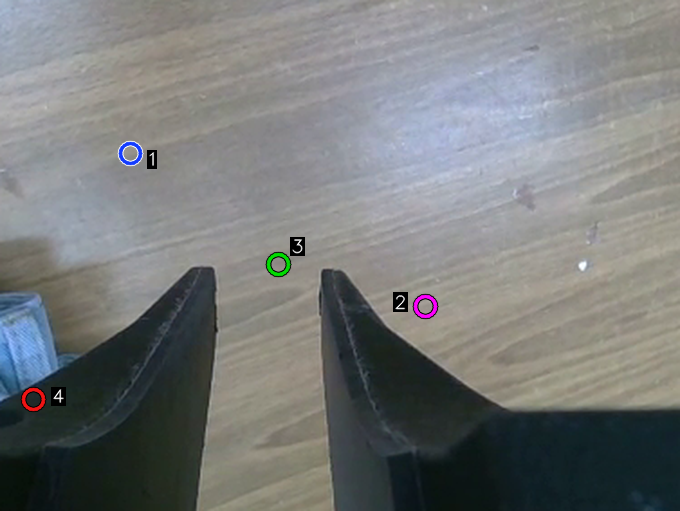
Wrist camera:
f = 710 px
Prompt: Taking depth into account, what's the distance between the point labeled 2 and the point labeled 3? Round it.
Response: 8 cm

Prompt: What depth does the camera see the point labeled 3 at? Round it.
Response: 31 cm

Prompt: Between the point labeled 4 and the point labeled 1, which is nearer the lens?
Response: the point labeled 4

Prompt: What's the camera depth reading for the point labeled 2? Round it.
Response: 34 cm

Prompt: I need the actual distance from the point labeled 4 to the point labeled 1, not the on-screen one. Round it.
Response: 21 cm

